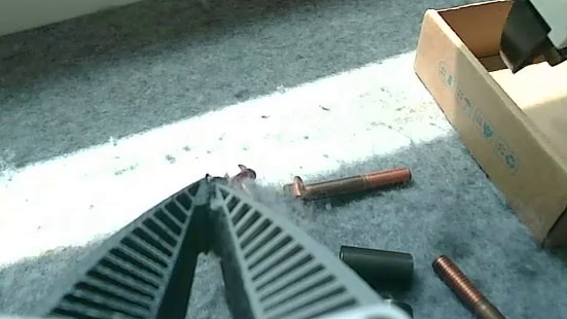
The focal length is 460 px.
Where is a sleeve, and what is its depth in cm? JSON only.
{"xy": [377, 264], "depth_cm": 22.3}
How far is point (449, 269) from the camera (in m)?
0.226
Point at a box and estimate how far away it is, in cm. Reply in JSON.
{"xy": [485, 128], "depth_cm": 26.2}
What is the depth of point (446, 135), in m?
0.296
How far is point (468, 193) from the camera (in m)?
0.263
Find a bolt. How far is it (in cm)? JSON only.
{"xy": [350, 183], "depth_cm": 26.5}
